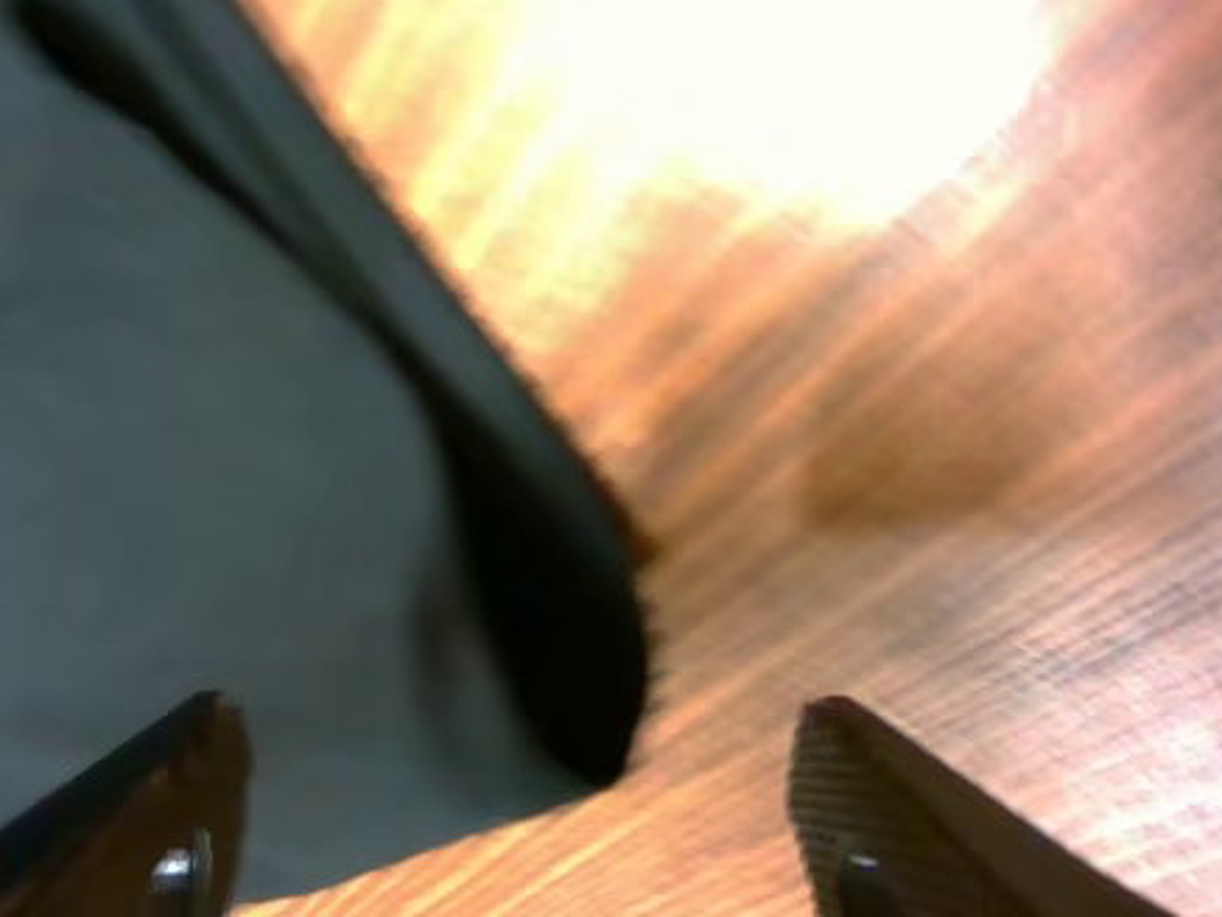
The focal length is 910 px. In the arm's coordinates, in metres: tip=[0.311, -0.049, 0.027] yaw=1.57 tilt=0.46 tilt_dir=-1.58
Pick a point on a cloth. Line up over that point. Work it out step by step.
Cloth: at (99, 451)
Where the gripper would land: (640, 561)
Offset right in the picture ≈ -0.109 m
Offset up in the picture ≈ -0.008 m (measured in the arm's xy plane; from this camera angle, the point appears above the landing spot)
Picture right, in the arm's axes = (cos(yaw), sin(yaw)) = (cos(1.57), sin(1.57)) = (0.001, 1.000)
Picture up, in the arm's axes = (-sin(yaw), cos(yaw)) = (-1.000, 0.001)
Move = offset right × picture right + offset up × picture up = -0.109 × (0.001, 1.000) + (-0.008) × (-1.000, 0.001) = (0.008, -0.109) m
Target = tip + move = (0.311, -0.049) + (0.008, -0.109) = (0.319, -0.158) m
Distance to move = √(0.008² + (-0.109)²) = 0.109 m
Lined up already (within 0.02 m)? 0.109 ≥ 0.02, so no
